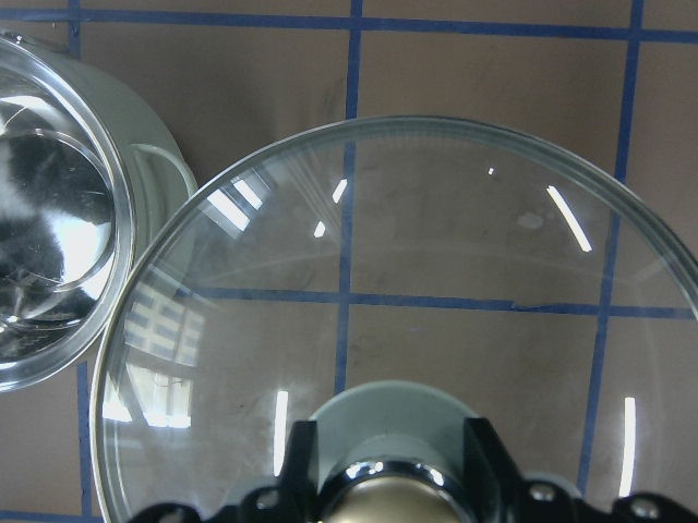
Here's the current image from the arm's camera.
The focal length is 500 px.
Operator: what is distance of the spot at column 469, row 60 to the camera
Report lengths in inches. Digits only.
Robot: 16.8
Operator: what is distance of the spot at column 158, row 432 to the camera
Report lengths in inches. Digits only.
Robot: 8.5
Operator: what is distance of the spot at column 624, row 357 to the camera
Report lengths in inches. Digits only.
Robot: 17.6
Operator: what is distance of the spot at column 469, row 328 to the camera
Report lengths in inches. Digits only.
Robot: 17.5
